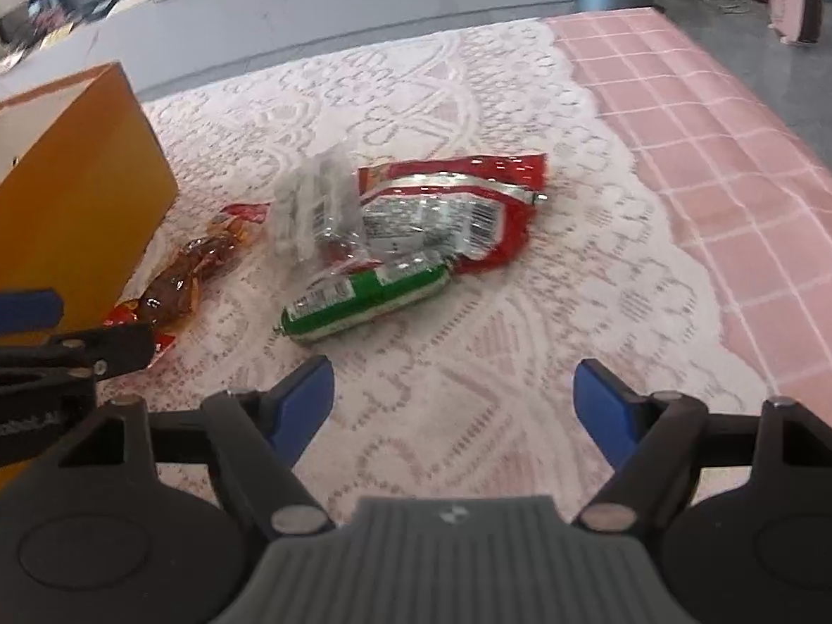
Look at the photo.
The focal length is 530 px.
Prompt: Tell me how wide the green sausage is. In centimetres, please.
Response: 2.5 cm, roughly.

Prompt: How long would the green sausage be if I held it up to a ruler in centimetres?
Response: Somewhere around 8.8 cm.

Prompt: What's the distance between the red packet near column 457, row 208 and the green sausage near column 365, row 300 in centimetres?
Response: About 6.7 cm apart.

